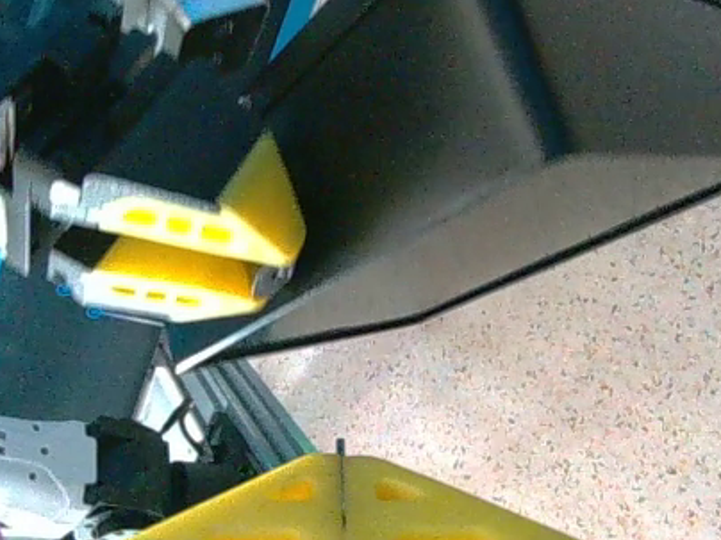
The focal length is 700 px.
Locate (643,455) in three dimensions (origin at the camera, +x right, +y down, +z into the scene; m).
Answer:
(0.123, 0.081, 0.313)

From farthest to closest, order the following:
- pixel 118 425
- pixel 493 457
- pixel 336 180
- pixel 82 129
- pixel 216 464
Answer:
pixel 216 464
pixel 118 425
pixel 493 457
pixel 336 180
pixel 82 129

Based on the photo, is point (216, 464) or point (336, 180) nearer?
point (336, 180)

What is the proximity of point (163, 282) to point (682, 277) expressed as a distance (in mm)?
224

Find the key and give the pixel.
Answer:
[341,450]

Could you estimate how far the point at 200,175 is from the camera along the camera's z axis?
203 millimetres

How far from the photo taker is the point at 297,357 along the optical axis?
57.1cm

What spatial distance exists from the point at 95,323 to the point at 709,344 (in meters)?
0.669

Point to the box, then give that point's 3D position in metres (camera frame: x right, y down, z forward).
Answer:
(566, 65), at (0.056, -0.056, 0.190)

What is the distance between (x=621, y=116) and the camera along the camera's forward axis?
0.658 feet

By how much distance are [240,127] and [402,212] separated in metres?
0.058

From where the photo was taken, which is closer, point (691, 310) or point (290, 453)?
point (691, 310)

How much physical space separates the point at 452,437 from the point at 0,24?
311 mm

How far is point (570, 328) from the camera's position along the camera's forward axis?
0.358 m

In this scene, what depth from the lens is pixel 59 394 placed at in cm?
80.0

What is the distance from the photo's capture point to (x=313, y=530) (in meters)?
0.072

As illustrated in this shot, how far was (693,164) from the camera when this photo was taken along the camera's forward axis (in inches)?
9.17

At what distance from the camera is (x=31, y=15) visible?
65.9 cm

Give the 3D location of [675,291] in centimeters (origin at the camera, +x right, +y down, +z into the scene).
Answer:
(14.0, 0.9, 31.7)
